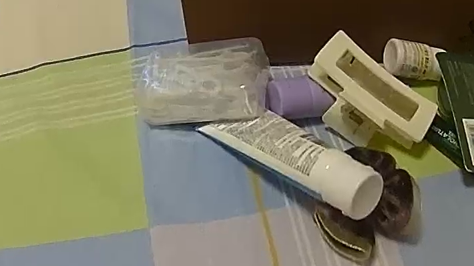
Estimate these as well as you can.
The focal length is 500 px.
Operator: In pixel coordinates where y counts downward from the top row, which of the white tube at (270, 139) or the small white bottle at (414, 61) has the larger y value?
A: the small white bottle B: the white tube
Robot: B
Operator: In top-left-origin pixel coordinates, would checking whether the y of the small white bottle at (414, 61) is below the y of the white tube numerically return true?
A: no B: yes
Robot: B
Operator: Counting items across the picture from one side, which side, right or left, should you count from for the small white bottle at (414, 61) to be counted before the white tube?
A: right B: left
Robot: A
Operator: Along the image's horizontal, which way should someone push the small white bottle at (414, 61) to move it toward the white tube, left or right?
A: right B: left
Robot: B
